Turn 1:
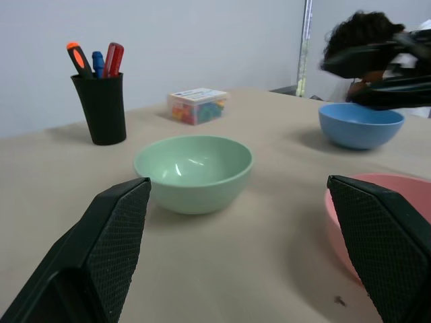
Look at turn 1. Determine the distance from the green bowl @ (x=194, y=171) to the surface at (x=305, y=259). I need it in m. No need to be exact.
0.18 meters
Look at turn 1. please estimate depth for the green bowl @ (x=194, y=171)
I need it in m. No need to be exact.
0.35 meters
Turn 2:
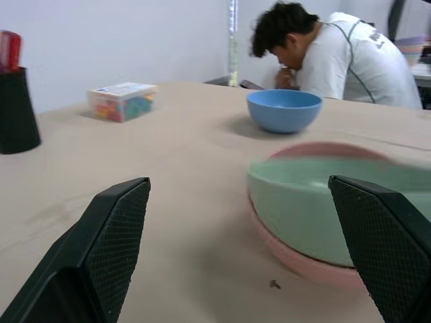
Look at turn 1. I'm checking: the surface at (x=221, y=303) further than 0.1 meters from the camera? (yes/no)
Yes
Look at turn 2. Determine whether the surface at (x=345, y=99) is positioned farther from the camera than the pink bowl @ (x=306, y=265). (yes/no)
Yes
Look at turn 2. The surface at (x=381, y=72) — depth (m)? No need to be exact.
0.86 meters
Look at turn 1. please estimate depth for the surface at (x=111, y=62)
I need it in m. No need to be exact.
0.44 meters
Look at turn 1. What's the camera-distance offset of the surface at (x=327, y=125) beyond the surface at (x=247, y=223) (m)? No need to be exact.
0.17 meters
